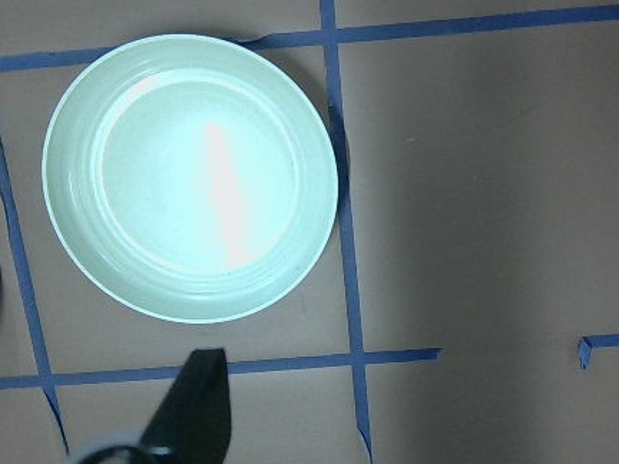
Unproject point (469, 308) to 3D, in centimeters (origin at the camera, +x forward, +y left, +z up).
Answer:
(48.9, -11.8, -5.7)

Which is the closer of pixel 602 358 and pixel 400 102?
pixel 400 102

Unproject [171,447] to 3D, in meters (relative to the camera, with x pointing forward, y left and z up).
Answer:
(0.114, 0.022, -0.035)

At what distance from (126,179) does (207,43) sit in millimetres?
114

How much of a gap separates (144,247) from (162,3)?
169 millimetres

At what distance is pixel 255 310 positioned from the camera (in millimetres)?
482

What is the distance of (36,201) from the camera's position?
0.502 m

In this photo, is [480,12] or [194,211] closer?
[480,12]

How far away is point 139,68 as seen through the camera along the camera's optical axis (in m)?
0.454

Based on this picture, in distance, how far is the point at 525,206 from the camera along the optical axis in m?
0.464

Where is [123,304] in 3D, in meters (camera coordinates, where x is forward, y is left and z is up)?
(0.490, 0.129, -0.050)

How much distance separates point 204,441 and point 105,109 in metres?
0.377

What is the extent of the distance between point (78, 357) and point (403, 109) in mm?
309

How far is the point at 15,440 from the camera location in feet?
1.839

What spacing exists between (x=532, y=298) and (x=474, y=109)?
146 mm

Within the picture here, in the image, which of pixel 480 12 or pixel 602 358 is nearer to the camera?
pixel 480 12

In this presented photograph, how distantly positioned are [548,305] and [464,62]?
0.188m

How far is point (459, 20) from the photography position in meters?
0.436

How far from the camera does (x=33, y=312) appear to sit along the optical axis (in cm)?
52.8

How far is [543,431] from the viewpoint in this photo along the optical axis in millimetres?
510

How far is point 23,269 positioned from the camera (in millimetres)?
518
